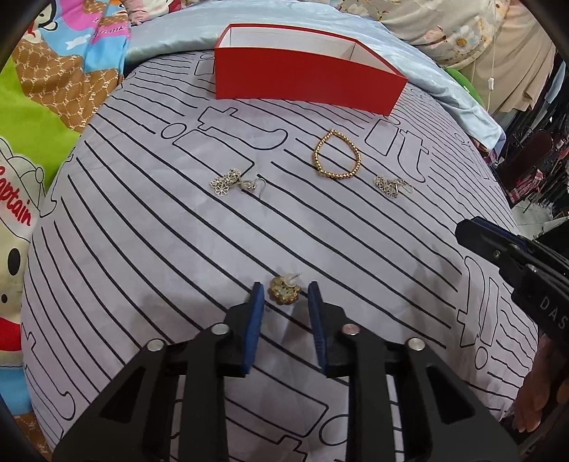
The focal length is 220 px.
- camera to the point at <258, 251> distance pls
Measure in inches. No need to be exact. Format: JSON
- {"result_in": 5}
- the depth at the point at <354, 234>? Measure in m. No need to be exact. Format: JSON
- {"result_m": 0.16}
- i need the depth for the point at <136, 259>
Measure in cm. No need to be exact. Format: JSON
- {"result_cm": 12}
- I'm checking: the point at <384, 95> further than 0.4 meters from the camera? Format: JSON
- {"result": false}
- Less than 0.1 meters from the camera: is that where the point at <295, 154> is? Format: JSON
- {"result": false}
